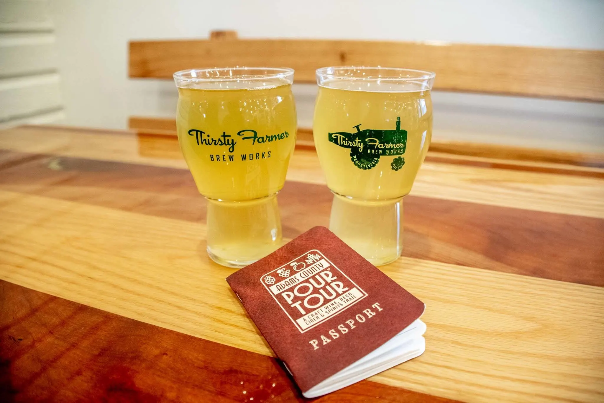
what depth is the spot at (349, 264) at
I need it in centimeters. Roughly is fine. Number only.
38
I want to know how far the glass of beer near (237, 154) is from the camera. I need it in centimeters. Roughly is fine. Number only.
39
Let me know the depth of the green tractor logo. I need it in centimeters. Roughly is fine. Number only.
39
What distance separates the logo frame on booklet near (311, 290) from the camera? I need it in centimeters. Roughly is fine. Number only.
36
